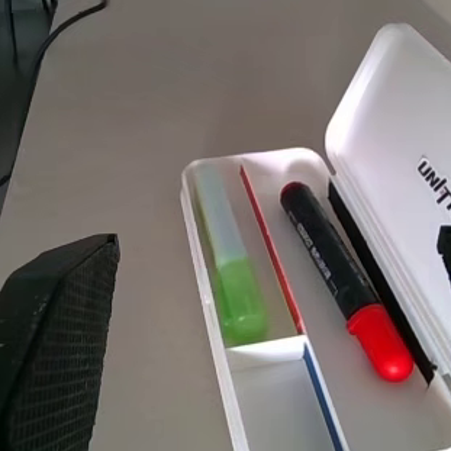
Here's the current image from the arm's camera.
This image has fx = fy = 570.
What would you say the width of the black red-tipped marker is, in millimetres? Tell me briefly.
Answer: Somewhere near 17 millimeters.
